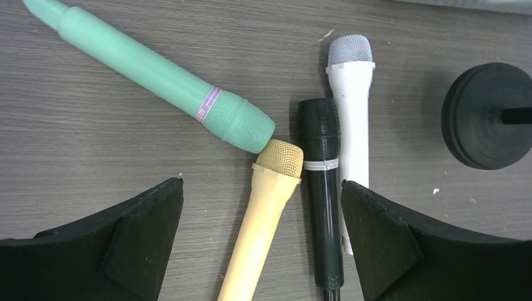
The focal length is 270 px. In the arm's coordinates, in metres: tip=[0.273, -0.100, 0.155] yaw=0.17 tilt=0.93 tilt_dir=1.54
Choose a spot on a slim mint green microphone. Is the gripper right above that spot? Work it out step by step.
Slim mint green microphone: pixel (235, 120)
Where the gripper would land: (229, 172)
Error right in the picture ≈ -0.001 m
Error up in the picture ≈ 0.048 m
Picture right, in the arm's axes = (cos(yaw), sin(yaw)) = (cos(0.17), sin(0.17)) = (0.986, 0.169)
Picture up, in the arm's axes = (-sin(yaw), cos(yaw)) = (-0.169, 0.986)
Move = error right × picture right + error up × picture up = -0.001 × (0.986, 0.169) + 0.048 × (-0.169, 0.986) = (-0.009, 0.047) m
New position = tip + move = (0.273, -0.100) + (-0.009, 0.047) = (0.264, -0.053) m
Distance to move = √((-0.009)² + 0.047²) = 0.048 m
Lined up (within 0.02 m)? 0.048 ≥ 0.02, so no
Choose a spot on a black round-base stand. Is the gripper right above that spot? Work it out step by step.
Black round-base stand: pixel (486, 112)
Where the gripper would land: (229, 172)
Error right in the picture ≈ 0.239 m
Error up in the picture ≈ 0.059 m
Picture right, in the arm's axes = (cos(yaw), sin(yaw)) = (cos(0.17), sin(0.17)) = (0.986, 0.169)
Picture up, in the arm's axes = (-sin(yaw), cos(yaw)) = (-0.169, 0.986)
Move = error right × picture right + error up × picture up = 0.239 × (0.986, 0.169) + 0.059 × (-0.169, 0.986) = (0.226, 0.099) m
New position = tip + move = (0.273, -0.100) + (0.226, 0.099) = (0.499, -0.001) m
Distance to move = √(0.226² + 0.099²) = 0.247 m
Lined up (within 0.02 m)? 0.247 ≥ 0.02, so no
